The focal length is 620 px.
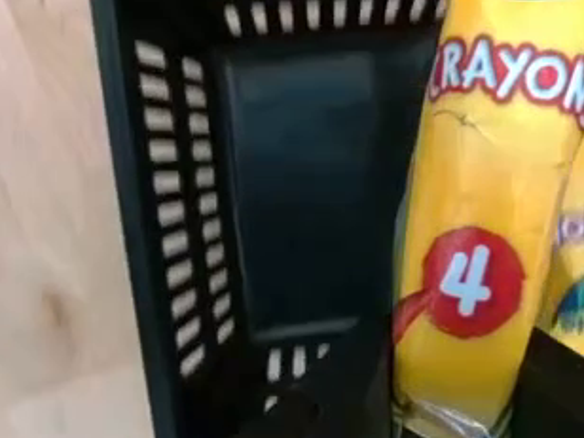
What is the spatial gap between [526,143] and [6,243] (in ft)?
0.52

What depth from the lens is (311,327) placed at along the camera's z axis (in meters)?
0.19

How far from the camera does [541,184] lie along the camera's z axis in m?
0.08

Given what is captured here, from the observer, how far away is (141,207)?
0.446ft

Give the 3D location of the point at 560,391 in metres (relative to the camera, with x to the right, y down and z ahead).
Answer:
(0.032, 0.020, 0.068)

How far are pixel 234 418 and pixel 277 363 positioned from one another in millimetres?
27

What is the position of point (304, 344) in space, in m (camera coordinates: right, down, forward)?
(0.004, 0.038, 0.188)

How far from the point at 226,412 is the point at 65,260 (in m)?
0.07

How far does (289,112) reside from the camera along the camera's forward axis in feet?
0.59

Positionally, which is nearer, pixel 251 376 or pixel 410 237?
pixel 410 237

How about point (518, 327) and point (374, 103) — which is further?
point (374, 103)

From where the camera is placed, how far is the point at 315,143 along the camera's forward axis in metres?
0.18

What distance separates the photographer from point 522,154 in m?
0.08

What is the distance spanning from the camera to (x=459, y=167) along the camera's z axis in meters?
0.08

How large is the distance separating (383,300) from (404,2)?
8.7cm

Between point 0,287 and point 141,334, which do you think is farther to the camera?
point 0,287

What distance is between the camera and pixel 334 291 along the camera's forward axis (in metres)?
0.19

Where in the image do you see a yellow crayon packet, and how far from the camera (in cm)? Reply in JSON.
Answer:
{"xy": [516, 135], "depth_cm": 8.1}
